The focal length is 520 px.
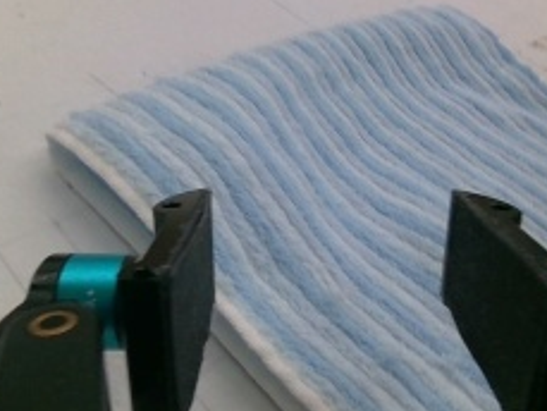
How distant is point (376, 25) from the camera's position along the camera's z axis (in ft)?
0.899

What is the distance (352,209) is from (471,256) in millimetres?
109

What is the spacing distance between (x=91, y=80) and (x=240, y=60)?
0.067m

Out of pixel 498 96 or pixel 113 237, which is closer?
pixel 113 237

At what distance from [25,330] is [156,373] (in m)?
0.019

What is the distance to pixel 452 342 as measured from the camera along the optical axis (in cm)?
16.7

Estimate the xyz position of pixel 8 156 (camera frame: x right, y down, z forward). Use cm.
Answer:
(-9.7, -1.8, 19.0)

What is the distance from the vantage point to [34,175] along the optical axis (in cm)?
18.6

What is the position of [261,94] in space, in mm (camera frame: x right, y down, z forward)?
(-5, -47, 222)

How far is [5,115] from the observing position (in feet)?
0.670

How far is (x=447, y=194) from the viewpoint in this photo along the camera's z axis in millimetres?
223

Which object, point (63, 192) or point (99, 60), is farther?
point (99, 60)

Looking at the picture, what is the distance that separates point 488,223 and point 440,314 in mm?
94

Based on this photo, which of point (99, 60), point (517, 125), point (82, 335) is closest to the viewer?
point (82, 335)

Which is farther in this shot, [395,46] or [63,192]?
[395,46]

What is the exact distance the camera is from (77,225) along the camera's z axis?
17.5cm

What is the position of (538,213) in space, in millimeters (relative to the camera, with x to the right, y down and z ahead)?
(118, 4, 229)

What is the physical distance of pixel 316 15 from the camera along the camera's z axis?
1.096 feet

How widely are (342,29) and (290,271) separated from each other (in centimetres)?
14.6

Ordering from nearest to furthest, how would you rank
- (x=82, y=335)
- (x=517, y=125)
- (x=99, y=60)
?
(x=82, y=335), (x=99, y=60), (x=517, y=125)

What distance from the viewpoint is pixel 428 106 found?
0.872ft

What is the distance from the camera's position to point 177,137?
0.190 metres

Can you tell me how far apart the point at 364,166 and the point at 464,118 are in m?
0.079
